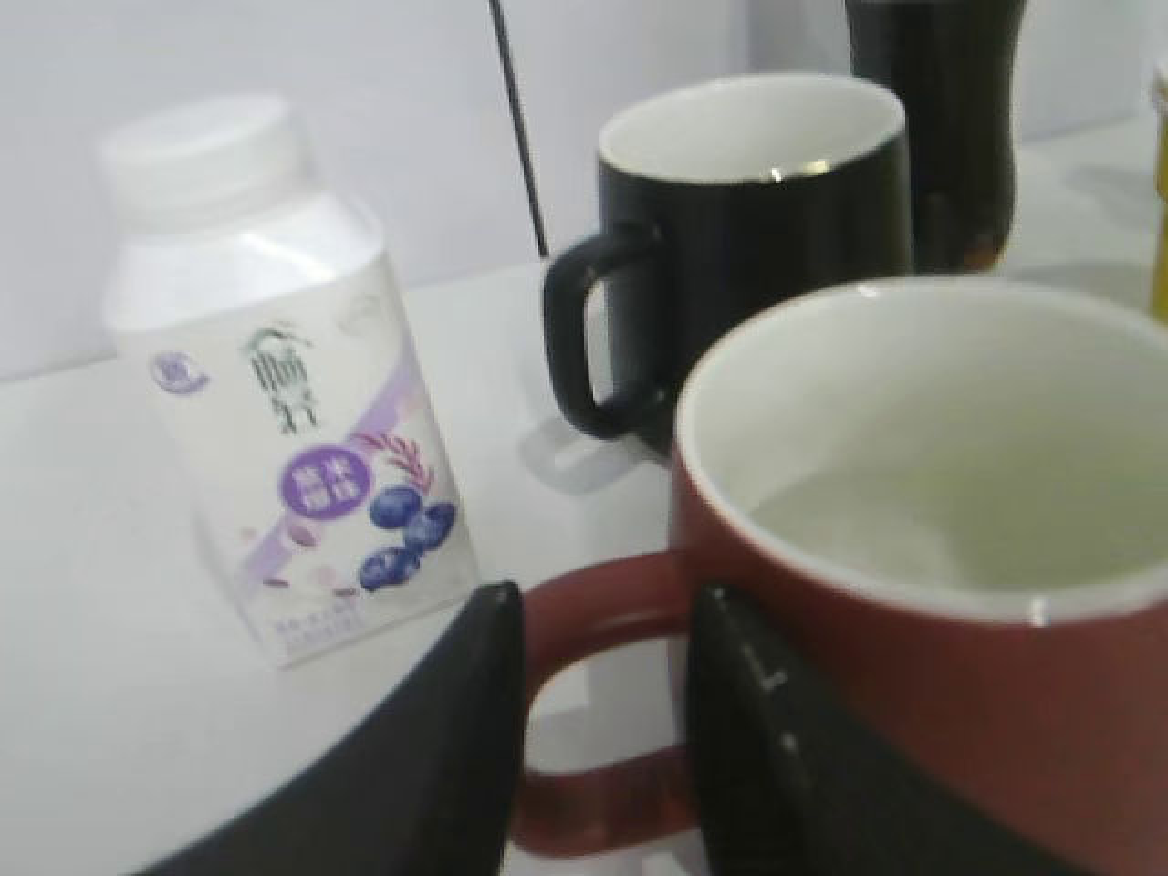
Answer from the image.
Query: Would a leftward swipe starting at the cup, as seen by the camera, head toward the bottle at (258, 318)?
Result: Yes
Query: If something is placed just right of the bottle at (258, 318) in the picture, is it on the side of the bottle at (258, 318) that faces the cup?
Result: Yes
